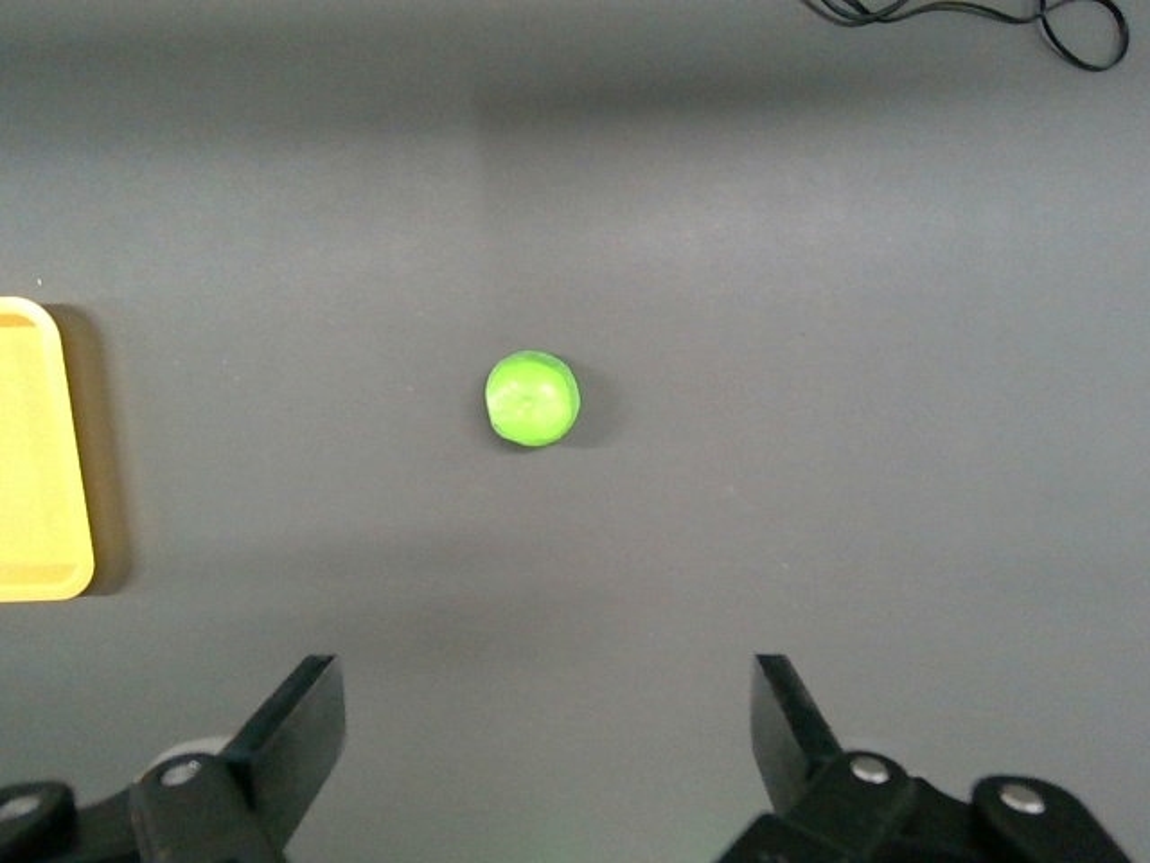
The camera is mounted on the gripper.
Query: With the gripper opened to 0.046 meters, will the apple fit between the fingers? Return a boolean.
Result: false
Query: which one closer to camera, the tray or the apple?
Result: the apple
